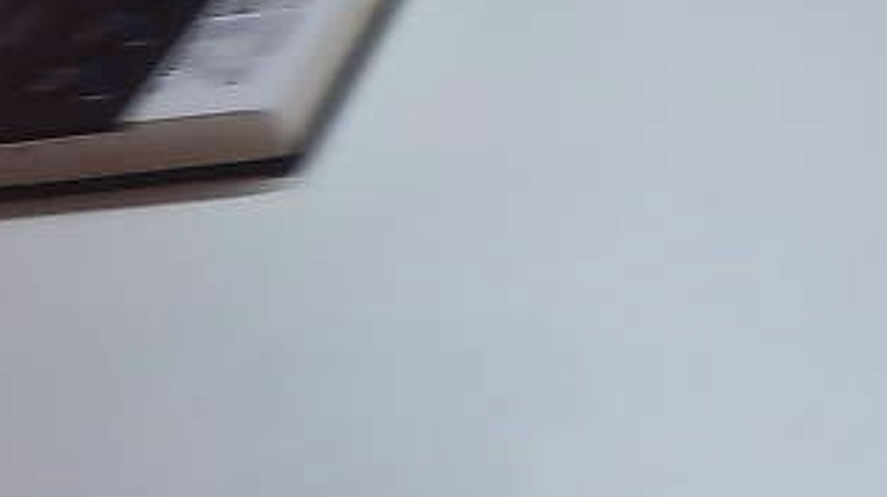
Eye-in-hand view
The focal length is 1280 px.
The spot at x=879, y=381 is 0 centimetres above the table.
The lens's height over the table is 20 centimetres.
